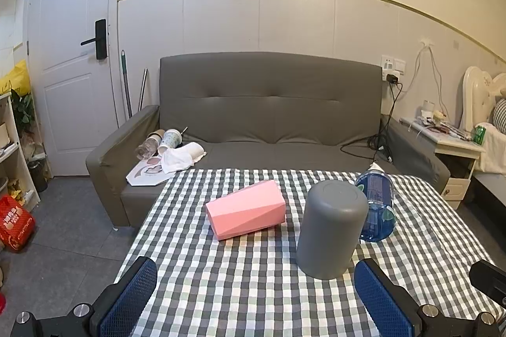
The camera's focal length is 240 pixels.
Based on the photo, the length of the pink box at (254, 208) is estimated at 10 cm.
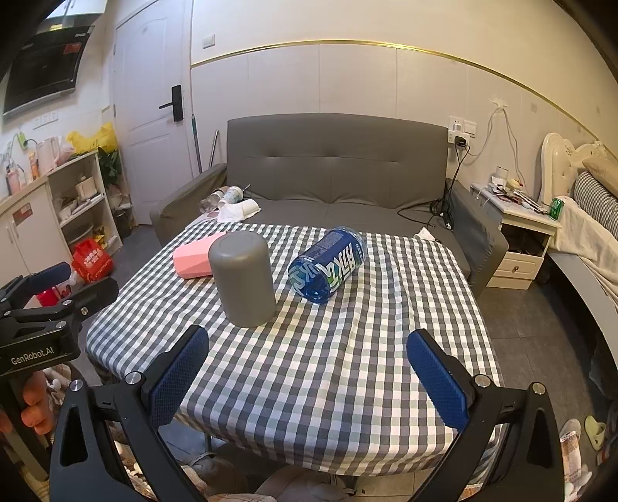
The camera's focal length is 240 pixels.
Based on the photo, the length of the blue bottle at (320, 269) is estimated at 12 cm.
